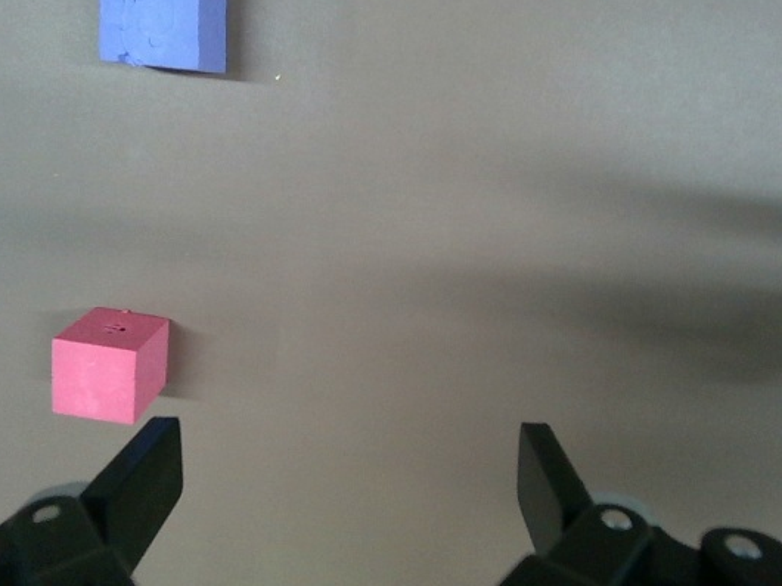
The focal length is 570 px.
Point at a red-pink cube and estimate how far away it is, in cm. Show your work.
Pixel: (109, 369)
Edge pixels: (51, 357), (167, 372)
Span in pixels = √((167 - 51)² + (372 - 357)²) = 117 px
True span ≈ 8.5 cm
Distance from the camera = focal length × true span / span in pixels = 570 × 8.5 / 117 = 41.4 cm
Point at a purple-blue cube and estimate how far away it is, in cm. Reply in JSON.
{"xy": [161, 14], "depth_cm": 34.1}
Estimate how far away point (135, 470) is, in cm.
12.4
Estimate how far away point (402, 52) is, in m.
0.400
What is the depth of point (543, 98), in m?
0.406
